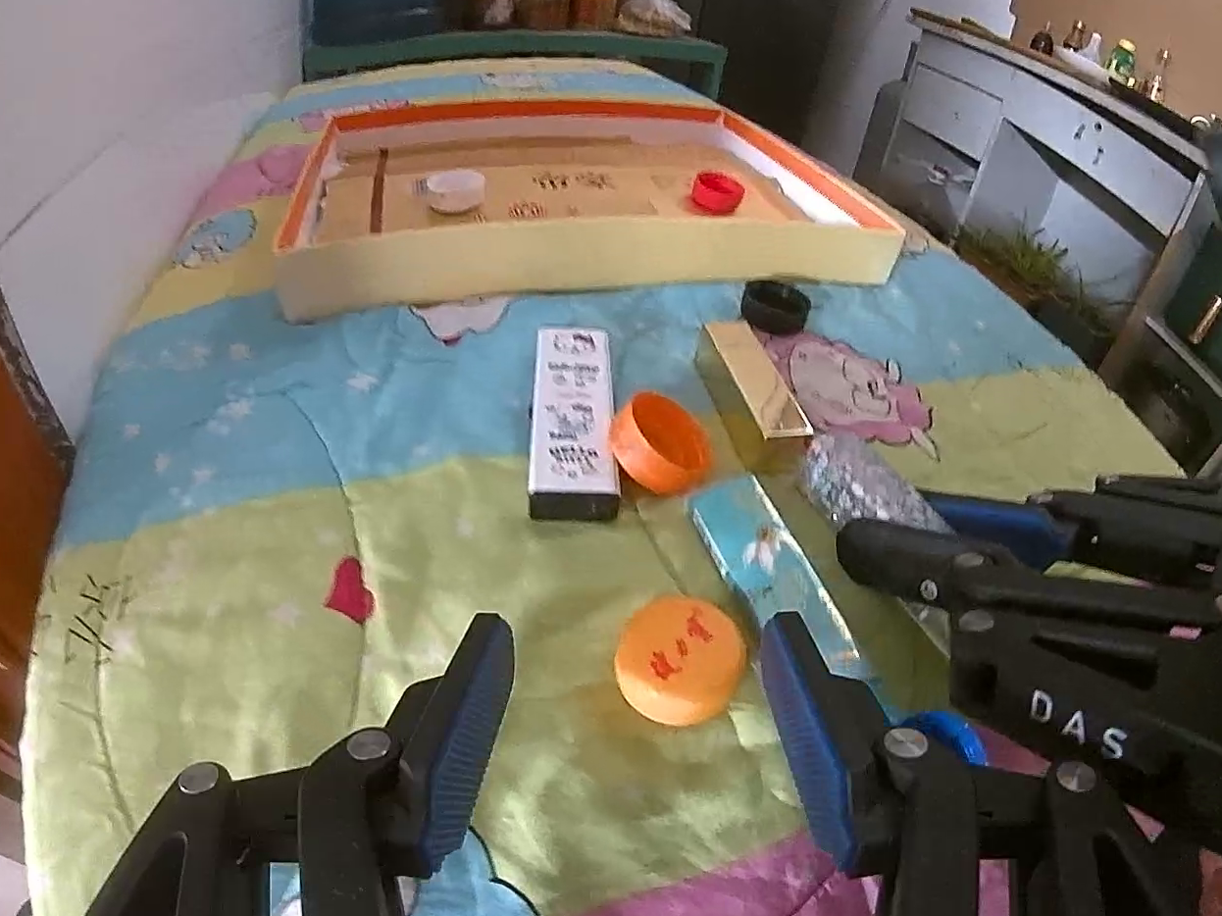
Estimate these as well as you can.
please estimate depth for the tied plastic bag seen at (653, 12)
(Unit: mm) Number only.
933
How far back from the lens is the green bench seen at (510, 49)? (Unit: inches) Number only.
34.2
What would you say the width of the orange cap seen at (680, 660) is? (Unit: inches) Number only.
1.2
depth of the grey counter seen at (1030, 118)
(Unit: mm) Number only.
954
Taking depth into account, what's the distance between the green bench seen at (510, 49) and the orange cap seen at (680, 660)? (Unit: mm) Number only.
1112
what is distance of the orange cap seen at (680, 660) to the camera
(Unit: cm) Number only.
13.0
